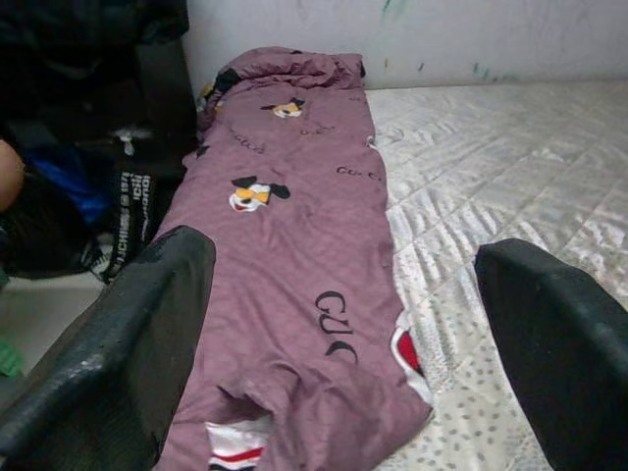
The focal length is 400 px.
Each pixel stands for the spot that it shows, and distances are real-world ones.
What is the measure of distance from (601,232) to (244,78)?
1068mm

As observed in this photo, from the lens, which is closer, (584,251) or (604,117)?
(584,251)

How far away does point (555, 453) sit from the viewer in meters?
0.073

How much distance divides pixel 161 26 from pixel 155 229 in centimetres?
52.7

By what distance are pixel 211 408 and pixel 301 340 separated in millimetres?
131

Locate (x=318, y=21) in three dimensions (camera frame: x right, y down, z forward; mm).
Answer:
(13, -679, 1284)

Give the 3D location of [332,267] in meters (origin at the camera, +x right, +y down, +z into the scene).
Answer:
(0.027, 0.052, 0.608)

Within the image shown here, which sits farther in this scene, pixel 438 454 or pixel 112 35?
pixel 112 35

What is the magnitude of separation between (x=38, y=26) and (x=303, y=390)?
1003 mm

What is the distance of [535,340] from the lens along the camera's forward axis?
7.8cm

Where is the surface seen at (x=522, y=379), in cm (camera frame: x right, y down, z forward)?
(4.3, 3.0, 8.4)

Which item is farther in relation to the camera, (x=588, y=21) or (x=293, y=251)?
(x=588, y=21)

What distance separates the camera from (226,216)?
0.758m

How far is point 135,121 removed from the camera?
3.596ft

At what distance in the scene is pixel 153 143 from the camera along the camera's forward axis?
3.778ft

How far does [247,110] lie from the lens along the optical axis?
1171 millimetres

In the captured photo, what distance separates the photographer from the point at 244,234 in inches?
27.84

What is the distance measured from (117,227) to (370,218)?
0.802m

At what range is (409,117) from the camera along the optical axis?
1.167 metres

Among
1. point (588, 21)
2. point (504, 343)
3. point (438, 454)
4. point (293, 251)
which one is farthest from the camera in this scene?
point (588, 21)

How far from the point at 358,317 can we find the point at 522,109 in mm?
984

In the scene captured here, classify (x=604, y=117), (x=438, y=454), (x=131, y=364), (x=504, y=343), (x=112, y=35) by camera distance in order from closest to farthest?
(x=131, y=364)
(x=504, y=343)
(x=438, y=454)
(x=112, y=35)
(x=604, y=117)

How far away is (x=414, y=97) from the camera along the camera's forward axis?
4.289 feet
